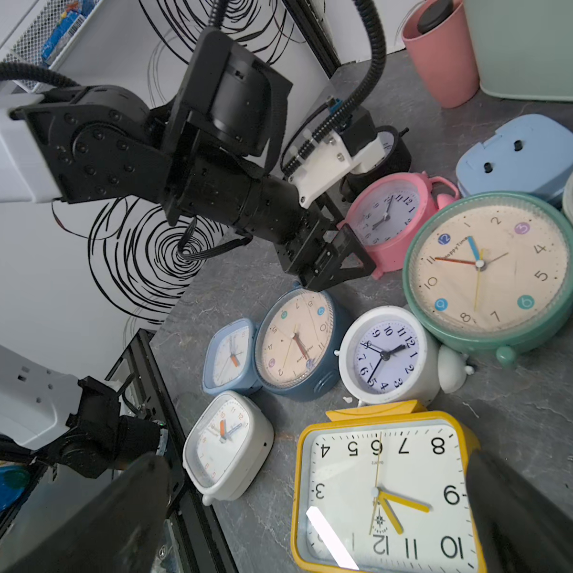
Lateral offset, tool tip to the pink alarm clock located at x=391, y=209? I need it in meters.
right by 0.080 meters
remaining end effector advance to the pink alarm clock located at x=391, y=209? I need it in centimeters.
roughly 29.2 centimeters
